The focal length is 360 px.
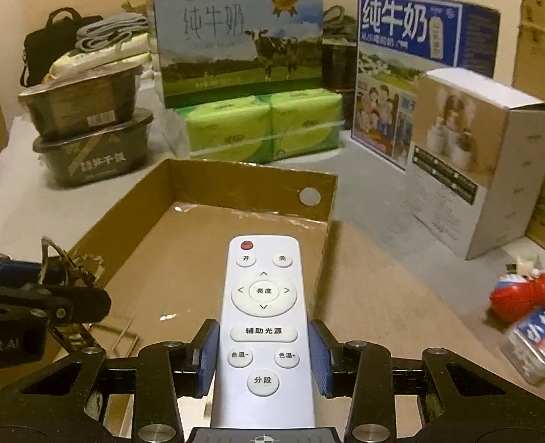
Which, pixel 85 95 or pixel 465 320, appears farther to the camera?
pixel 85 95

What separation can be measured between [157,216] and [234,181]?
101 mm

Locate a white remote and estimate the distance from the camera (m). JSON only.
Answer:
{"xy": [263, 318], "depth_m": 0.142}

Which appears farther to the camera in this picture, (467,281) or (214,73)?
(214,73)

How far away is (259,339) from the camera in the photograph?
0.14 m

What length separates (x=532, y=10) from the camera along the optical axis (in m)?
0.30

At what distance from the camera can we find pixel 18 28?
110.7 cm

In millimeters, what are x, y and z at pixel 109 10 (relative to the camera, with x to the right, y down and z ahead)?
(-663, -882, 1221)

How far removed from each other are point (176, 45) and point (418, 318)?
1.525 ft

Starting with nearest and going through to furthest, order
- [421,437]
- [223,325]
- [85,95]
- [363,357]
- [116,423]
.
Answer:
[421,437]
[363,357]
[223,325]
[116,423]
[85,95]

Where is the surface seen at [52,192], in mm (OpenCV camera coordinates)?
(-354, -51, 513)

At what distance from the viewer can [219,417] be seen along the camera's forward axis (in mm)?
110

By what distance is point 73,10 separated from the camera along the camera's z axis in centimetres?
114.3

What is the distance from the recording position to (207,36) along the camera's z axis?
0.48 metres

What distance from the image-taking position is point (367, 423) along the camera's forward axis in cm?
6.0

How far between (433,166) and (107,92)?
1.490 ft

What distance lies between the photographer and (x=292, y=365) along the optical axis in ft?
0.41

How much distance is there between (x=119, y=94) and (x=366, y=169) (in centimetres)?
39.5
